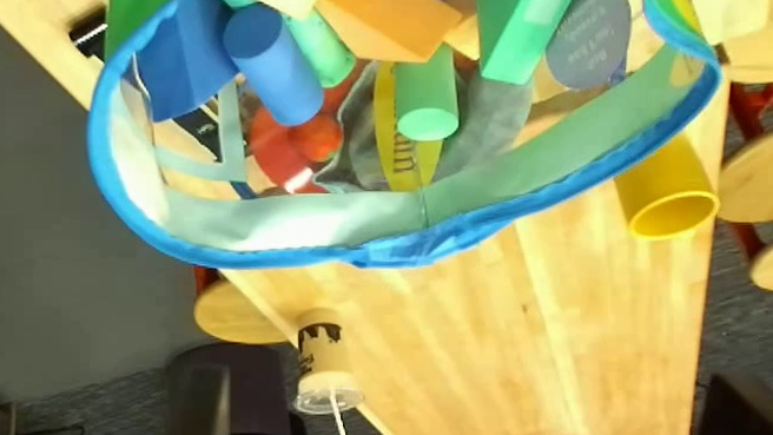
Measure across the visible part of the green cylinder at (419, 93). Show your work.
True size ≈ 4.0 cm
Opposite edges: (394, 96), (457, 91)
Size in the image = √((457 − 394)² + (96 − 91)²) = 63 px
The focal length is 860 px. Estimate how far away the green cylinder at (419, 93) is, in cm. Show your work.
Depth = focal length × true size ÷ size in the image = 860 × 4.0 ÷ 63 = 54.6 cm
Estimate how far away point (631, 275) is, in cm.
127.4
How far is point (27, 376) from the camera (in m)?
3.737
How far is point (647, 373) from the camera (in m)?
1.651
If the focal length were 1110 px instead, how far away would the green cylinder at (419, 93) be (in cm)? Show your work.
Depth = focal length × true size ÷ size in the image = 1110 × 4.0 ÷ 63 = 70.5 cm
